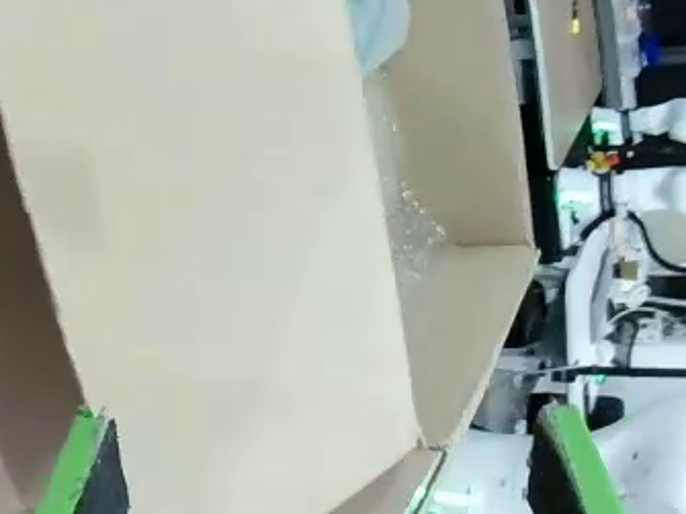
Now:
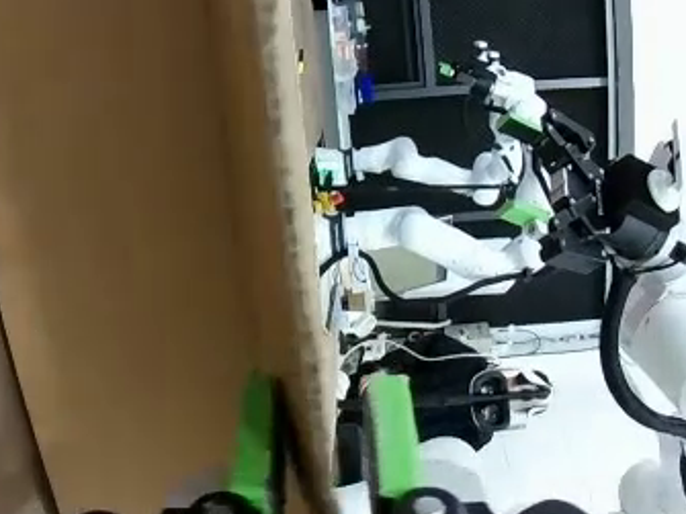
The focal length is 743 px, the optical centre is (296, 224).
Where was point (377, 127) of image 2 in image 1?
[662, 92]
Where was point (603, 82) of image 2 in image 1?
out of view
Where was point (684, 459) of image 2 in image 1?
out of view
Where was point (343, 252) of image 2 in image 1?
[610, 212]
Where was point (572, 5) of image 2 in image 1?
out of view
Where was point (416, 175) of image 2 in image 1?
out of view
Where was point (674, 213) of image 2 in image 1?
out of view
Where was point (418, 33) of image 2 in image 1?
out of view
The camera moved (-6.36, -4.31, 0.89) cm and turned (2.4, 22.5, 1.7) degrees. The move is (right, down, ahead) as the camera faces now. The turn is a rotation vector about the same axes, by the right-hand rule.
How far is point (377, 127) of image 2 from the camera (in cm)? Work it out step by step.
In image 1: (662, 92)
Lens distortion: too large to triangulate
Depth by eye ≈ 489.4 cm
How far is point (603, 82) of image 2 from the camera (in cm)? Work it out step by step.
In image 1: out of view, so can't triangulate
Depth by eye ≈ 442.8 cm
